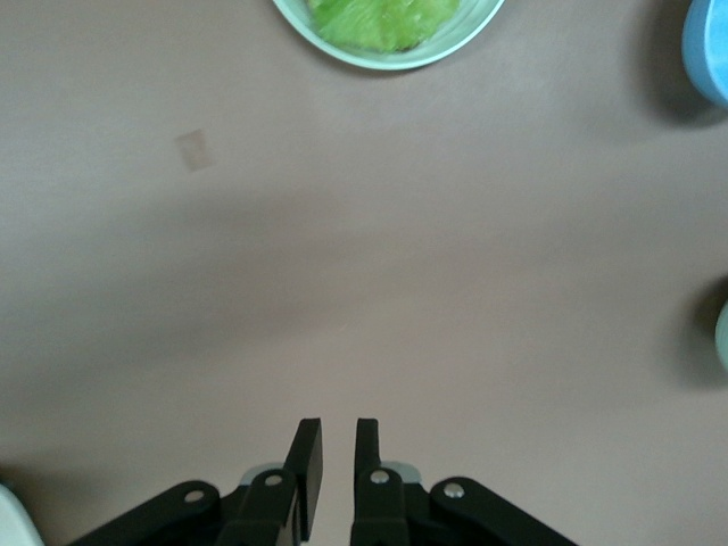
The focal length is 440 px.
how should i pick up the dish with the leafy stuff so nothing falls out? grip the rim, keep it level
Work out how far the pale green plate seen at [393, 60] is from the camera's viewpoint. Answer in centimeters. 33.5 centimetres.
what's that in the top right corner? it's a blue, rounded container that's partly cut off by the edge.
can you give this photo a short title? gripper over a tabletop with dishes
